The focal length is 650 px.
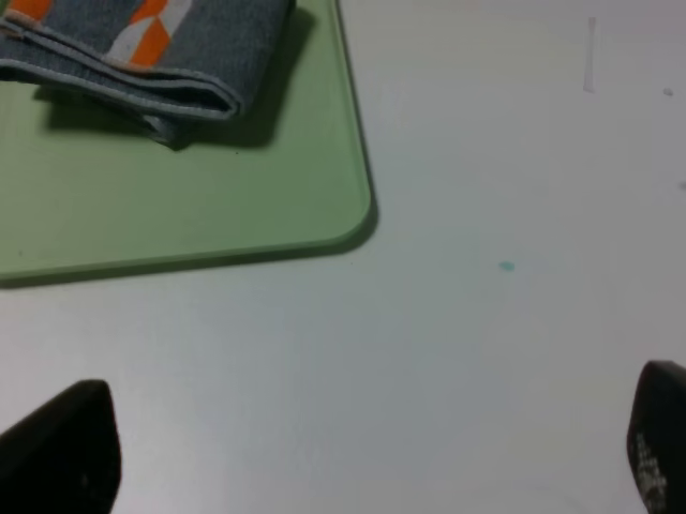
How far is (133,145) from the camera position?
447mm

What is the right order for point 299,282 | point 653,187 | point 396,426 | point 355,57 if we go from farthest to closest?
point 355,57, point 653,187, point 299,282, point 396,426

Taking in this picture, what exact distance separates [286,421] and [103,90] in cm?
24.0

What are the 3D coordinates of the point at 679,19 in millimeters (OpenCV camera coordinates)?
(269, -187, 524)

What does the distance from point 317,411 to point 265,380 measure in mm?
34

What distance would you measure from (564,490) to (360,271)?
0.535ft

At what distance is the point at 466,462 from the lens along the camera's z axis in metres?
0.341

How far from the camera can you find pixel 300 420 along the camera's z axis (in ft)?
1.152

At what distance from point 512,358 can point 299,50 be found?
279mm

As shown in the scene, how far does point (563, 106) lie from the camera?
0.473m

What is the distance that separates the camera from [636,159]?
0.448 metres

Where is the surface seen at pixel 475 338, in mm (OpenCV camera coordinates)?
(77, 49, 377)

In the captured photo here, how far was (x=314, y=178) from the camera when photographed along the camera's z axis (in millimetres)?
434

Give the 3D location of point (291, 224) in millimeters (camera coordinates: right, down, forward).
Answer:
(-33, -19, 414)

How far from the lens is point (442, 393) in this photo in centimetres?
36.0

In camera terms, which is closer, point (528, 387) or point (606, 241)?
point (528, 387)

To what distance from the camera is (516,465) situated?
13.40 inches

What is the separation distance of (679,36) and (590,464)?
1.162 ft

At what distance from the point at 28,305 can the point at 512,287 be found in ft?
0.941

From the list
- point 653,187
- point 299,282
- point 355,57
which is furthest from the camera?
point 355,57

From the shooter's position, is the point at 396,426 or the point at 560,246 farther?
the point at 560,246

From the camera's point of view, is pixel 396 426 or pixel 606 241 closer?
pixel 396 426

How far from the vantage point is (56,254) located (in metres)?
0.401
